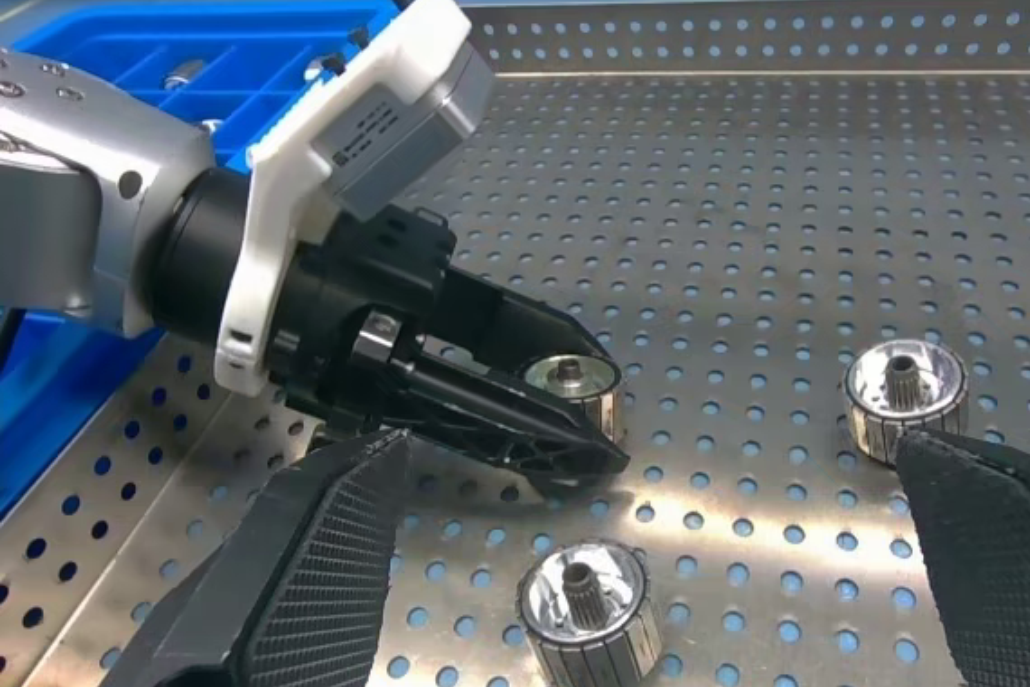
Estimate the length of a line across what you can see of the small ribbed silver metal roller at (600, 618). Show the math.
Physical size ≈ 3.5 cm
Edge pixels: (527, 638), (653, 604)
Size in pixels = √((653 - 527)² + (638 - 604)²) = 131 px
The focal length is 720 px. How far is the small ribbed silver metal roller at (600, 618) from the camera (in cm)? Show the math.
Depth = focal length × physical size / size in pixels = 720 × 3.5 / 131 = 19.2 cm
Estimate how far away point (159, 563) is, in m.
0.256
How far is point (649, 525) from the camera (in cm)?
23.9
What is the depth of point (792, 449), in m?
0.254
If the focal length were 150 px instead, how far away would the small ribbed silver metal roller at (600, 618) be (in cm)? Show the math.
Depth = focal length × physical size / size in pixels = 150 × 3.5 / 131 = 4.0 cm
